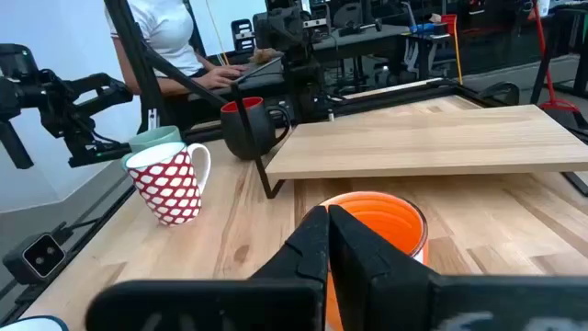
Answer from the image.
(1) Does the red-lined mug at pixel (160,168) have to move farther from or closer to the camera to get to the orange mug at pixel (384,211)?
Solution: closer
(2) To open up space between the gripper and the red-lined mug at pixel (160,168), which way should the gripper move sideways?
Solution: right
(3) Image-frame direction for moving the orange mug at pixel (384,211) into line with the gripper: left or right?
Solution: left
